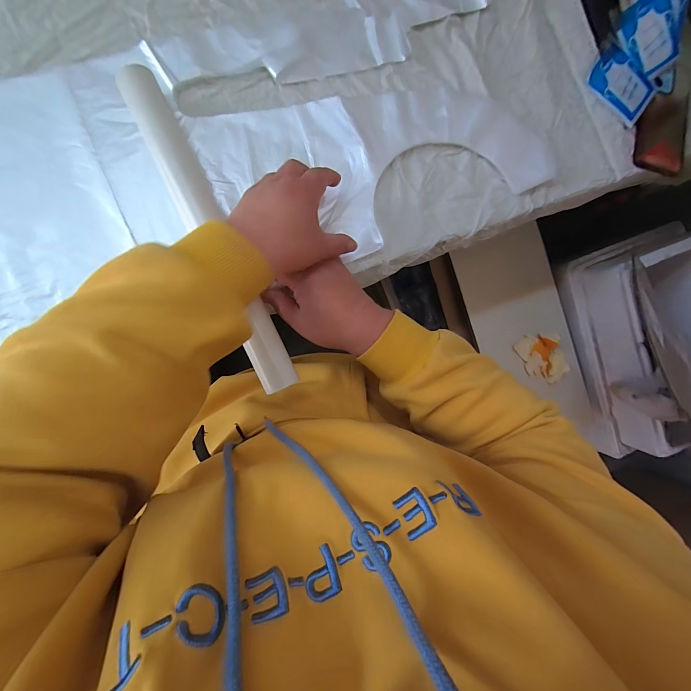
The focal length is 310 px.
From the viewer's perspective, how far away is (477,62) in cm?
40.6

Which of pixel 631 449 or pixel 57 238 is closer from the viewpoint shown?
pixel 57 238

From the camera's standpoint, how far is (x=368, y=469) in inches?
7.90

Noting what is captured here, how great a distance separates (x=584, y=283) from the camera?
668 mm

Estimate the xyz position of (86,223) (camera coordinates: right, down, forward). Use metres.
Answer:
(-0.273, -0.128, 0.324)

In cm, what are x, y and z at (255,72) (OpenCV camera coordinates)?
(-10.5, -31.7, 35.6)

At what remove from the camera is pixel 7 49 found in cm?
32.2

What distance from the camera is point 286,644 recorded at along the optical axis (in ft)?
0.449

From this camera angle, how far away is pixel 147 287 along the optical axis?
0.194m

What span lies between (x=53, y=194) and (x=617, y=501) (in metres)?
0.568

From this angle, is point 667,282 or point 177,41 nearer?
point 177,41

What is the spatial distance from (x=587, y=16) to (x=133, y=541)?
0.748 metres

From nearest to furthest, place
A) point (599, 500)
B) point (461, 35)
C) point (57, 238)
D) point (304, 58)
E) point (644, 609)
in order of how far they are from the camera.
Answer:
point (644, 609) < point (599, 500) < point (57, 238) < point (304, 58) < point (461, 35)

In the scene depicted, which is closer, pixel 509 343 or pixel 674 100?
pixel 674 100

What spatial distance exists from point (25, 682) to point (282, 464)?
0.460 feet

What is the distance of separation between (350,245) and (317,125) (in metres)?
0.158

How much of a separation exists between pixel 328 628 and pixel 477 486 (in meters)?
0.134

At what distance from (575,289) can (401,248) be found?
52.8 centimetres

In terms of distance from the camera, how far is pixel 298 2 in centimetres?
36.1

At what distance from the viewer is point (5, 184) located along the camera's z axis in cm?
31.0

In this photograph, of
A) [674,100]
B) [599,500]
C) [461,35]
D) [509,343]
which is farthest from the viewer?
[509,343]

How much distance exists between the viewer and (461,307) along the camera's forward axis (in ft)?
2.112

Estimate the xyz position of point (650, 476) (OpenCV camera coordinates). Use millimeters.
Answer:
(987, 424, 993)
